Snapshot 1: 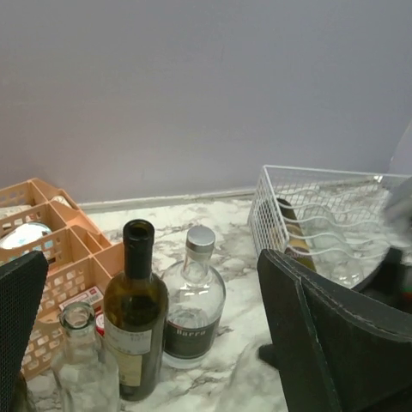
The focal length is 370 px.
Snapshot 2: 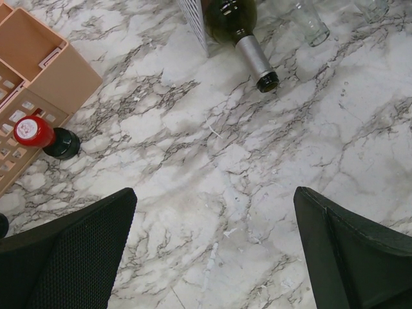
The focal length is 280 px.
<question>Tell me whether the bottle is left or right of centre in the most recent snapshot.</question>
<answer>left</answer>
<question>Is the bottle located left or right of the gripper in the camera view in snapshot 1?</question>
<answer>left</answer>
